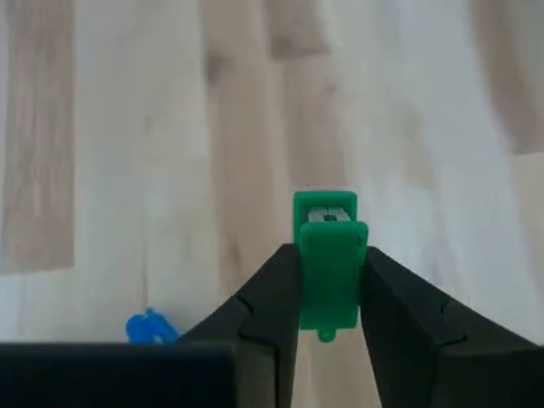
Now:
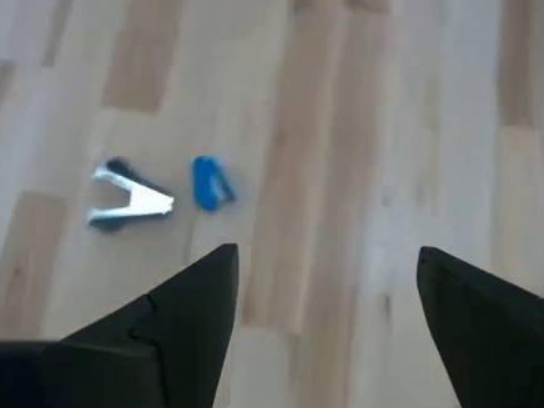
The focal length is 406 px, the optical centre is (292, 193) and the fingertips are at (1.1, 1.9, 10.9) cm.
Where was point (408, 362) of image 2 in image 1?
out of view
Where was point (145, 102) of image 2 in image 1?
[55, 256]
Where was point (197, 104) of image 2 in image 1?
[119, 237]
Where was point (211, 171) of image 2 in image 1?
[154, 330]
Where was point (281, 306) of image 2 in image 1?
out of view
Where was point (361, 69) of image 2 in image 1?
[313, 132]
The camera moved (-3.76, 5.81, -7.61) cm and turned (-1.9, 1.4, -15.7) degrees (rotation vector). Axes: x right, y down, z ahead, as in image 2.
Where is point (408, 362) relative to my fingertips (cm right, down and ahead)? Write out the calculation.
Match in image 1: out of view, so can't triangulate
Depth by eye ≈ 28.3 cm
Right of the camera = (x − centre x) × depth / focal length = (408 − 292) × 28.3 / 406 = 8.1 cm
Down from the camera = (y − centre y) × depth / focal length = (362 − 193) × 28.3 / 406 = 11.8 cm
Offset = (right, down, depth) − fingertips = (8.1, 11.8, 28.3) − (1.1, 1.9, 10.9) = (7.0, 9.9, 17.4) cm
Would the fingertips close on that exact spot? no
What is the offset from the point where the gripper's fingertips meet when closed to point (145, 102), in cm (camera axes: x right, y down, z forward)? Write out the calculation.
Match in image 1: (55, 256)
Lens distortion: small
Without the rotation = (55, 256) rotated by (1.9, -1.4, 15.7) degrees = (36, 175)
Parallax in x = 36 − 145 = -109 px
Pixels from centre = 36 − 292 = -256 px
Depth = (focal length × move right − pixels from centre × move ahead) / parallax = (406 × (-3.76) − (-256) × (-7.61)) / (-109) = (-1526.56 − 1948.16) / (-109) = -3474.72 / (-109) = 31.9 cm
Right of the camera = (x − centre x) × depth / focal length = (145 − 292) × 31.9 / 406 = -11.6 cm
Down from the camera = (y − centre y) × depth / focal length = (102 − 193) × 31.9 / 406 = -7.2 cm
Offset = (right, down, depth) − fingertips = (-11.6, -7.2, 31.9) − (1.1, 1.9, 10.9) = (-12.7, -9.1, 21.0) cm
Would the fingertips close on that exact spot? no
